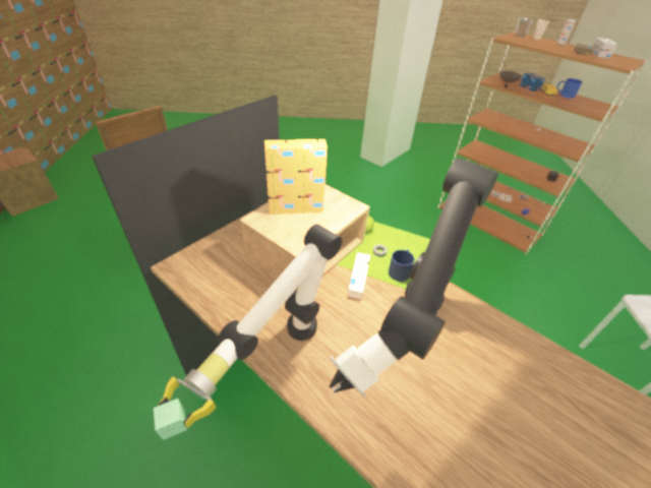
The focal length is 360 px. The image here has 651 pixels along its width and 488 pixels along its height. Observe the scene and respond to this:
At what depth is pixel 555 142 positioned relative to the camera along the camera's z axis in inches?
95.83

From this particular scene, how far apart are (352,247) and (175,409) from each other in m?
0.826

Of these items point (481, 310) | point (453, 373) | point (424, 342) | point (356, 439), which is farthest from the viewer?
point (481, 310)

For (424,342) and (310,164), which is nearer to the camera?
(424,342)

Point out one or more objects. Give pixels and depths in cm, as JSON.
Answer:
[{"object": "cube", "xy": [169, 419], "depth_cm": 78.5}, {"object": "box", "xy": [295, 176], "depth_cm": 119.1}, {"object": "mug", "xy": [398, 269], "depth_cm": 127.5}]

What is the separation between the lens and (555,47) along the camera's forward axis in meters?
2.209

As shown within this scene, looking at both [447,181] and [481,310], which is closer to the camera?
[447,181]

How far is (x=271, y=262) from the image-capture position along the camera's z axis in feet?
4.151

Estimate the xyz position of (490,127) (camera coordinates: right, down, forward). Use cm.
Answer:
(116.5, -82.1, 256.5)

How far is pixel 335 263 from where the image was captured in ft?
4.406

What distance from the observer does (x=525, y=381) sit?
3.451 ft

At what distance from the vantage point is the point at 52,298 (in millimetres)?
2291

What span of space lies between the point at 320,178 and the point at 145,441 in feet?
4.930

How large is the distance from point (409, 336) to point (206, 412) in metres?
0.484

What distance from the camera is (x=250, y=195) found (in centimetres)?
163.8

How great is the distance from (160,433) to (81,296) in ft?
6.368

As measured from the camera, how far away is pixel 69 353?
2.023 m

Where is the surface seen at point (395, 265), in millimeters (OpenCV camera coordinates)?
(244, 77, 1273)
